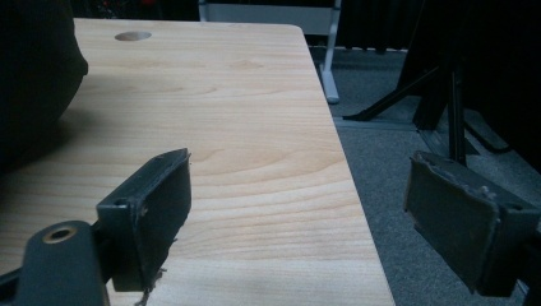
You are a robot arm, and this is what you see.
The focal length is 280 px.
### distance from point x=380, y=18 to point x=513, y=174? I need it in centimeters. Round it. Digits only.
139

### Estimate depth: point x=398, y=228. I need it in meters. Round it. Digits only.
0.87

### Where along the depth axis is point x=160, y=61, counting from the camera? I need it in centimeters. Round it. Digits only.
33

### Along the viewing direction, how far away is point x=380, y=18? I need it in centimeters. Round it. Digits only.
199

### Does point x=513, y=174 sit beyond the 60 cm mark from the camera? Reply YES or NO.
YES

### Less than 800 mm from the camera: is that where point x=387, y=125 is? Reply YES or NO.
NO

